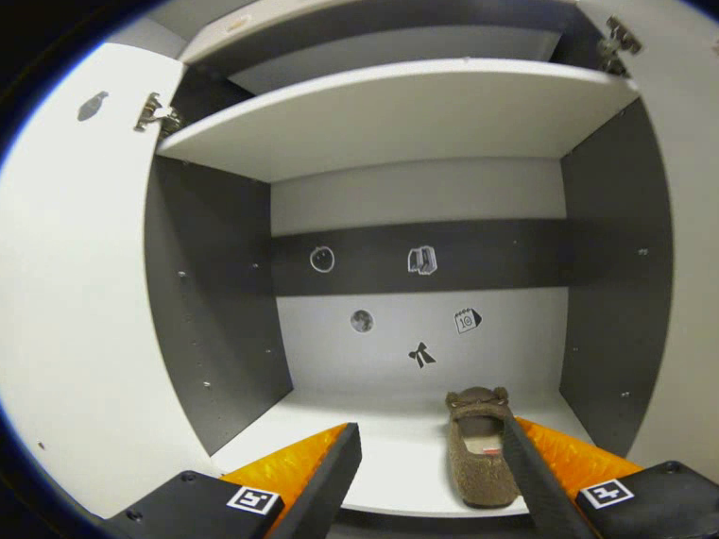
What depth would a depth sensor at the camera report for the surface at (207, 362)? 14.1in
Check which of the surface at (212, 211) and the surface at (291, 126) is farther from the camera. The surface at (212, 211)
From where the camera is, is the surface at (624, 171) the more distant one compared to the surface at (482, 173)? No
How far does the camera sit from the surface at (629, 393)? 6.8in
